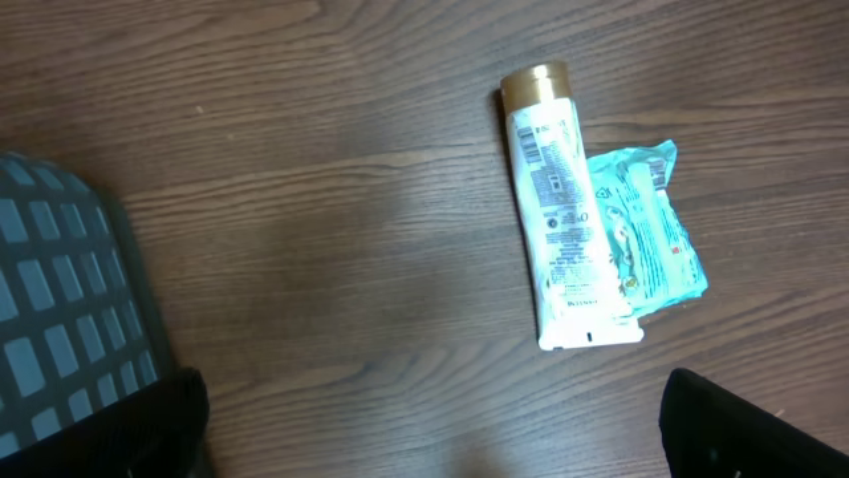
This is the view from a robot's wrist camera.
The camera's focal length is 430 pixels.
Query: side-to-side offset of the teal packet from fingertips
Result: 17.1 cm to the right
Query: Tell me the horizontal and vertical moves to align the end effector with the gold cap.
Result: 7.4 cm to the right; 3.8 cm up
Query: How far in front of the tool tip does the gold cap sit along the tool axis, ignoring sideways offset?
Result: 23.9 cm
